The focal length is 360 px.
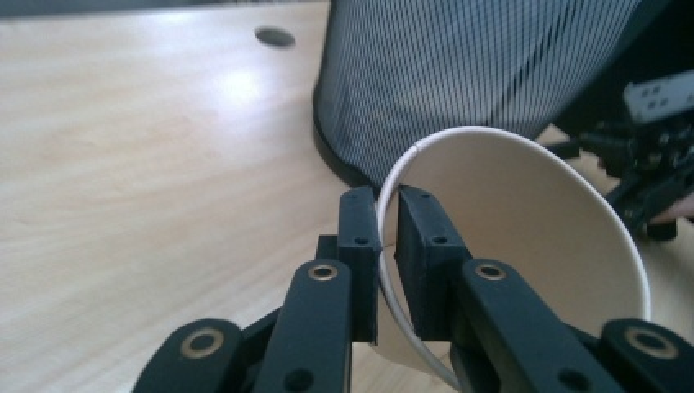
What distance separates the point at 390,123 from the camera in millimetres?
261

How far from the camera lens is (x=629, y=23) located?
199 millimetres

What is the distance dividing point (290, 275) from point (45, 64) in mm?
288

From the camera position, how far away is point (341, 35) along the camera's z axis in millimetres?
252

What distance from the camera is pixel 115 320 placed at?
0.644ft

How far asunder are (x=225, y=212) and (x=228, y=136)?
83mm

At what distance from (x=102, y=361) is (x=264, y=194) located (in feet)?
0.476

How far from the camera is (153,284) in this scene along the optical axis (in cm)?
21.4

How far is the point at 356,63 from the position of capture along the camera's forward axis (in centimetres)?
25.1

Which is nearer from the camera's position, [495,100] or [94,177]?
[495,100]

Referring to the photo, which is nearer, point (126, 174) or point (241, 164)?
point (126, 174)

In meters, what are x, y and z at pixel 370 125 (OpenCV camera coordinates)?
(0.018, -0.055, 0.272)

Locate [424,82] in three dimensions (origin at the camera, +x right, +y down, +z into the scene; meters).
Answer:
(0.050, -0.073, 0.228)

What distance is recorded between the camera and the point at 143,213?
242mm

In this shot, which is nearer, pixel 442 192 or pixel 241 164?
pixel 442 192

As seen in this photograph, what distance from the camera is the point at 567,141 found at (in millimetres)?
398

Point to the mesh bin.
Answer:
[475, 74]

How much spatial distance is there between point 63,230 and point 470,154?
0.244 metres
